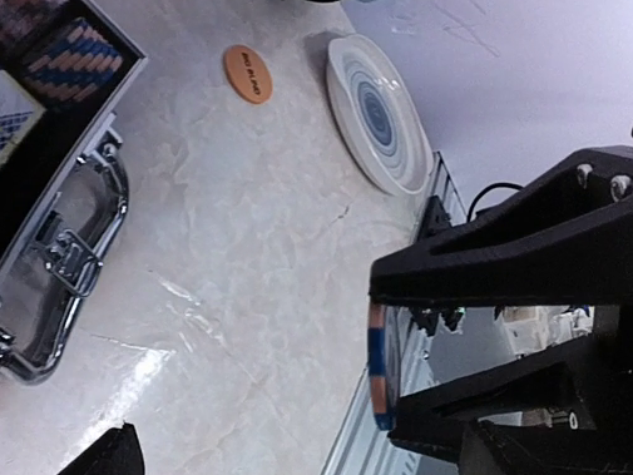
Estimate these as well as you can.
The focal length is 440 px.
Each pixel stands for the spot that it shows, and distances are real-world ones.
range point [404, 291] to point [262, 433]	184 mm.
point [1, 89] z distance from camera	134 mm.
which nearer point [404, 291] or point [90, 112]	Point [404, 291].
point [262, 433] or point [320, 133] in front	Point [262, 433].
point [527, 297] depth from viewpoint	82 mm.
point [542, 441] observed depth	91 mm.
